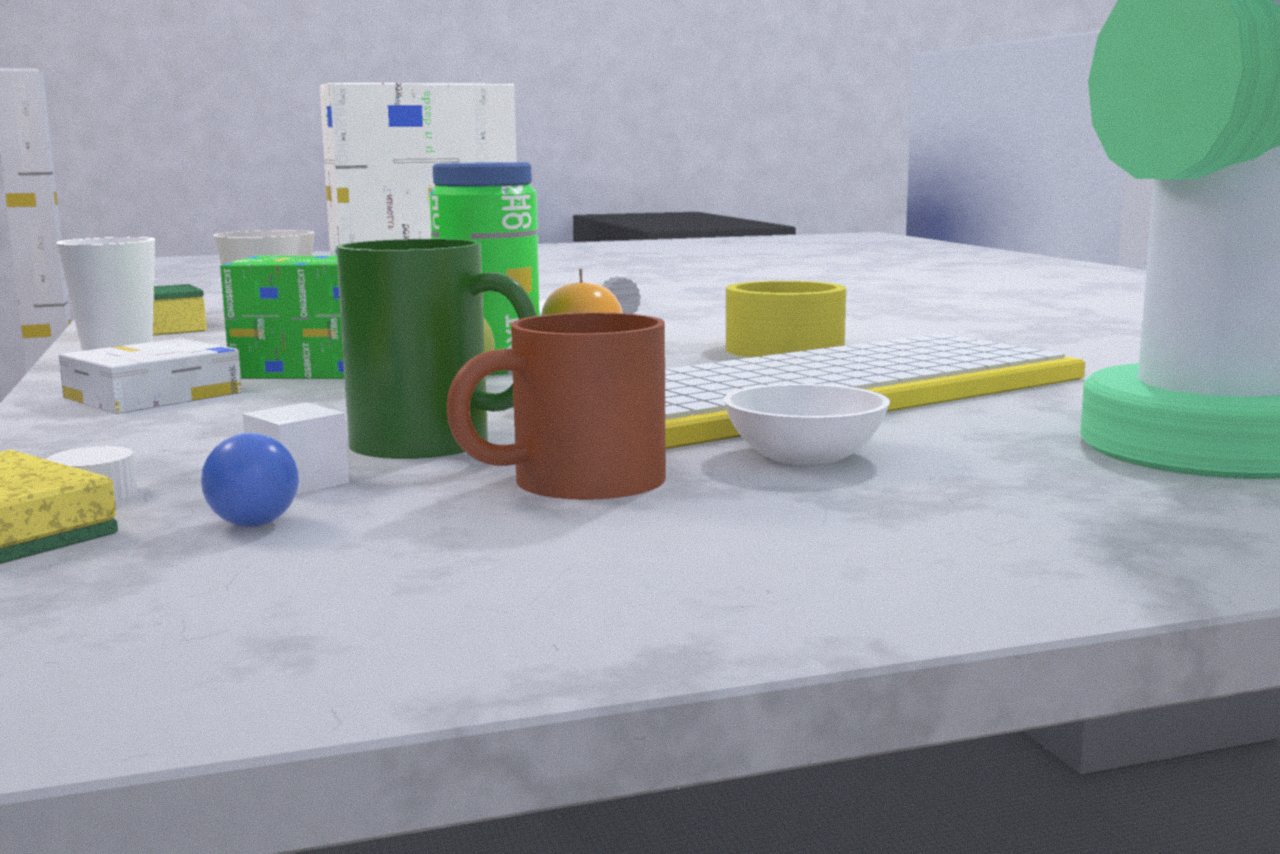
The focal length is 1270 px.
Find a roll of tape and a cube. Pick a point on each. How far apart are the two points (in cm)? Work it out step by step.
Roll of tape: at (784, 317), depth ~ 92.0 cm
Cube: at (307, 441), depth ~ 58.9 cm
Difference across the image ~ 27.3 cm
Depth difference = 92.0 - 58.9 = 33.1 cm
Straight-line distance = sqrt(difference across the image**2 + depth difference**2) = sqrt(27.3**2 + 33.1**2) = 42.9 cm
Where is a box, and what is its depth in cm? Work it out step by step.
Position in the image: (149, 374)
Opposite edges: (62, 387), (239, 364)
Apparent size = sqrt((239 - 62)**2 + (387 - 364)**2) = 178 px
Real size ~ 11.0 cm
Distance from the camera = focal length * real size / apparent size = 1270 * 11.0 / 178 = 78.5 cm
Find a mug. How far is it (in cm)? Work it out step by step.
Position in the image: (576, 405)
Opposite edges: (447, 406), (665, 406)
Apparent size = 665 - 447 = 218 px
Real size ~ 10.0 cm
Distance from the camera = focal length * real size / apparent size = 1270 * 10.0 / 218 = 58.3 cm
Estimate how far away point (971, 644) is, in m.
0.41
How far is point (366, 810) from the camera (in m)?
0.35
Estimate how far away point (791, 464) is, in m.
0.63
